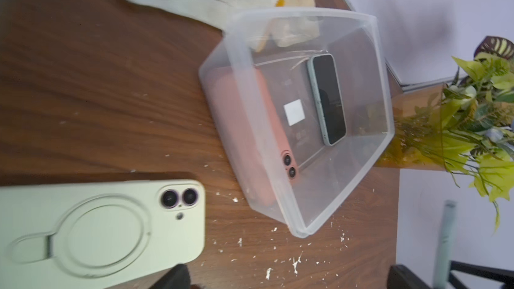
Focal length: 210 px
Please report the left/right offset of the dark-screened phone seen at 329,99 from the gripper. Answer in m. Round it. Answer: Probably 0.08m to the right.
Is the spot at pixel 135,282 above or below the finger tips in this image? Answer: The spot at pixel 135,282 appears below the finger tips in the image.
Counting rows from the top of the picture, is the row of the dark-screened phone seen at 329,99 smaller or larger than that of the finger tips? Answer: The row number is smaller for the dark-screened phone seen at 329,99.
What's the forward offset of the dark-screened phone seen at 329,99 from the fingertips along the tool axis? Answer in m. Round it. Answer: Close to 0.32m.
